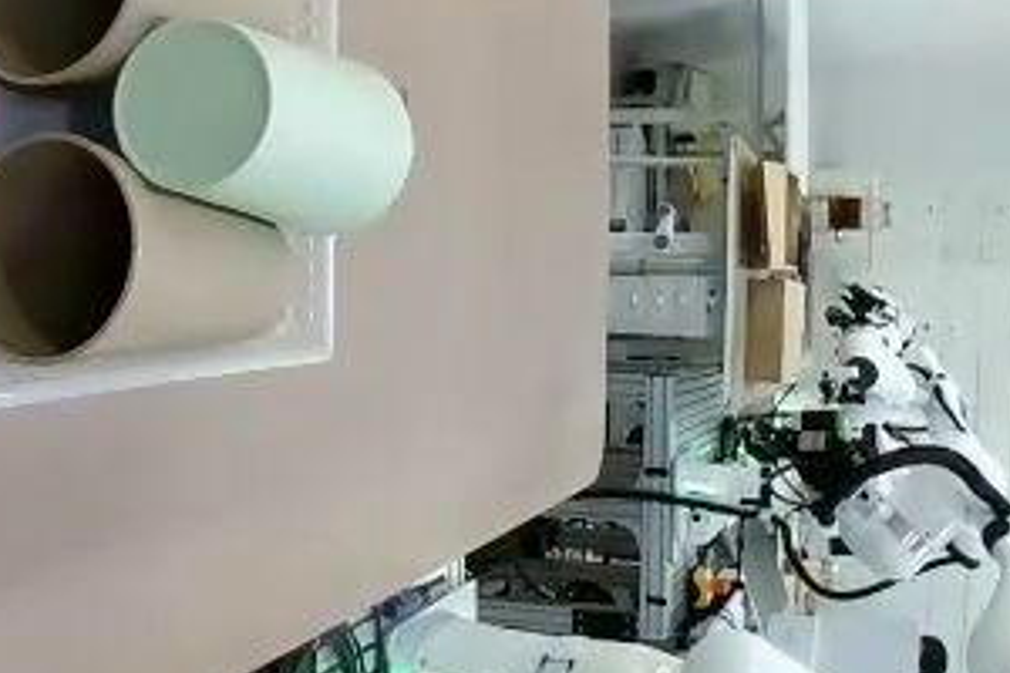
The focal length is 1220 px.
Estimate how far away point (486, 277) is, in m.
1.001
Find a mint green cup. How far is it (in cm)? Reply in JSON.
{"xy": [264, 126], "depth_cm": 41.6}
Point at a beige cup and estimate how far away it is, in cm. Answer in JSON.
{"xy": [79, 260], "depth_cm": 46.6}
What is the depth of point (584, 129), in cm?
125.6
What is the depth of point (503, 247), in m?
1.046
